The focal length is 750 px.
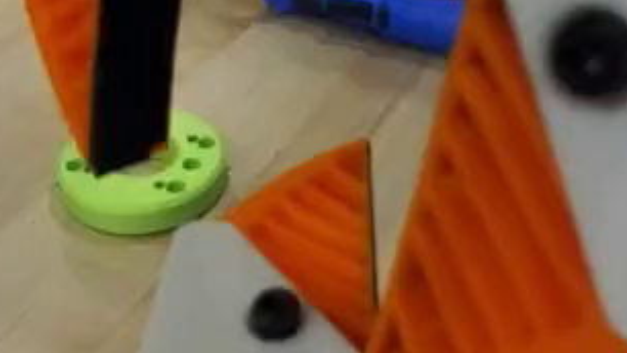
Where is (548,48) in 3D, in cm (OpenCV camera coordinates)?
(2.7, -1.5, 8.5)

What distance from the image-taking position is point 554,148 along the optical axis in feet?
0.29

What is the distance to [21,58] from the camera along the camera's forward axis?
0.52m

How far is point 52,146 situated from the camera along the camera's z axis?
0.45m

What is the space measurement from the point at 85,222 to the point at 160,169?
0.180 feet

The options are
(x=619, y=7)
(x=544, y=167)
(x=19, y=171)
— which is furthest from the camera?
(x=19, y=171)

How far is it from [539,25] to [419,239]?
4.6cm

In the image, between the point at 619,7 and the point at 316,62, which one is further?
the point at 316,62

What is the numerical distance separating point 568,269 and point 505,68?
0.03m

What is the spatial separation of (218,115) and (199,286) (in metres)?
0.36

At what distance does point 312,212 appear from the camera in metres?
0.14

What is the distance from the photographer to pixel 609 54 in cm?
7.9

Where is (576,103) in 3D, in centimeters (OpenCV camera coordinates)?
(3.1, -0.8, 8.5)

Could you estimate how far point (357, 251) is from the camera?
0.13 meters

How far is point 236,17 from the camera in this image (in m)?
0.57

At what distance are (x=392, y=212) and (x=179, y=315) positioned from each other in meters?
0.30

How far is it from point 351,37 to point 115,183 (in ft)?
0.76

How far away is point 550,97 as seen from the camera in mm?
87

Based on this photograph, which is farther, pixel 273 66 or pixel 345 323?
pixel 273 66

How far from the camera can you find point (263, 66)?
20.56 inches

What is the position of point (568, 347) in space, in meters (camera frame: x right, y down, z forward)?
(0.036, 0.024, 0.104)

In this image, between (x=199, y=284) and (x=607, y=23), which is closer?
(x=607, y=23)

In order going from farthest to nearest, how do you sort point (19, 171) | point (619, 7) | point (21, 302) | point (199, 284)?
point (19, 171) > point (21, 302) > point (199, 284) > point (619, 7)
